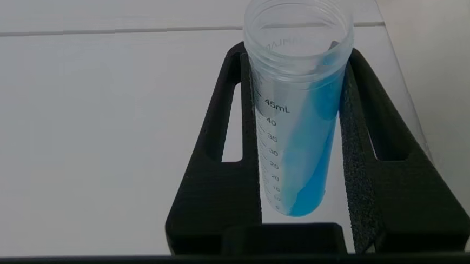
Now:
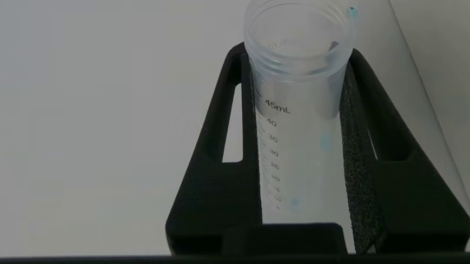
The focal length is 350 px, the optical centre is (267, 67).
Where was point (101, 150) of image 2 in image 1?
[106, 229]
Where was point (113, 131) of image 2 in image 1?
[122, 210]
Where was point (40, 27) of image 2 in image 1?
[79, 100]
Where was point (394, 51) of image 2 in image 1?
hidden
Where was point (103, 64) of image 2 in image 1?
[126, 141]
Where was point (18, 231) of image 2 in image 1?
out of view
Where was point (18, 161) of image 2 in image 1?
[27, 229]
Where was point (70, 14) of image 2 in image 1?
[108, 90]
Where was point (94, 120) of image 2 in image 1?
[107, 196]
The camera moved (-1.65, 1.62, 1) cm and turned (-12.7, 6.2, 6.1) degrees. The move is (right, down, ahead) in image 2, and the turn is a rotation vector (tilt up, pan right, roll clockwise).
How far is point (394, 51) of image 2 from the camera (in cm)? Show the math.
Match in image 1: hidden, so can't triangulate
Depth ≈ 33.7 cm
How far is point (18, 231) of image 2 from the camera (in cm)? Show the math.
Match in image 1: out of view, so can't triangulate
Depth ≈ 25.9 cm
